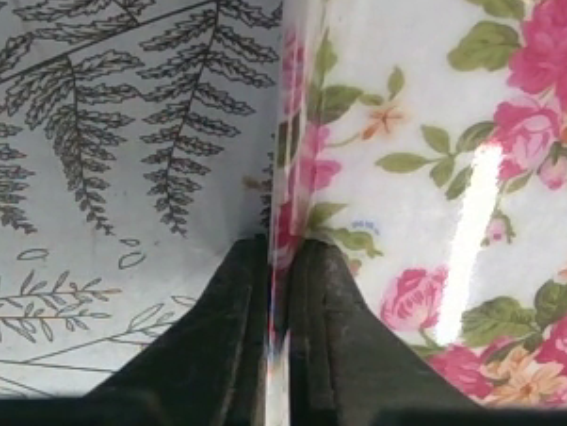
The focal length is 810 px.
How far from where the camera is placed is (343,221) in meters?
0.148

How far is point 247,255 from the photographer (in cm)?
12.8

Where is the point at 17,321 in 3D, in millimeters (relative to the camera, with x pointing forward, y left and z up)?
(150, 48, -20)

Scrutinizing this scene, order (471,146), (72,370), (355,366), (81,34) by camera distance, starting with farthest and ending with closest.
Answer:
(72,370)
(471,146)
(81,34)
(355,366)

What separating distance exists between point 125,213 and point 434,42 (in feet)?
0.192

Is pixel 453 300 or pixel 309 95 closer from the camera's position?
pixel 309 95

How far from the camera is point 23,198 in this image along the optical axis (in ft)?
0.431

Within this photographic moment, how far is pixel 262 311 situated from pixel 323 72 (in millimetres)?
41

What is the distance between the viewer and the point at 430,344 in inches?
6.99

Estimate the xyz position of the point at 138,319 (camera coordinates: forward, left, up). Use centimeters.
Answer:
(15.6, 2.7, -2.0)

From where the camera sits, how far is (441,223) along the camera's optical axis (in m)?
0.153

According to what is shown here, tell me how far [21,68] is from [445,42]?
0.064 metres

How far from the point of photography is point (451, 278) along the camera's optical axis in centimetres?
16.4

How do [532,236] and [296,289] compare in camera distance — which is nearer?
[296,289]

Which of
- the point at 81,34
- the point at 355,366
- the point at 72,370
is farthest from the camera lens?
the point at 72,370

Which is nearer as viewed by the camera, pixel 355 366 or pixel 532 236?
pixel 355 366

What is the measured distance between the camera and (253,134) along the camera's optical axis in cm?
13.2

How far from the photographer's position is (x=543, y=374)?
19.6cm

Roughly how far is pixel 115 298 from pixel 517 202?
0.077 meters

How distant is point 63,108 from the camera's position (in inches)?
4.79

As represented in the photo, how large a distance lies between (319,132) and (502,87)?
0.104 ft

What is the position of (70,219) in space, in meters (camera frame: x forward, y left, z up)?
(0.136, 0.035, -0.001)

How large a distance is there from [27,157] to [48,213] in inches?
0.47
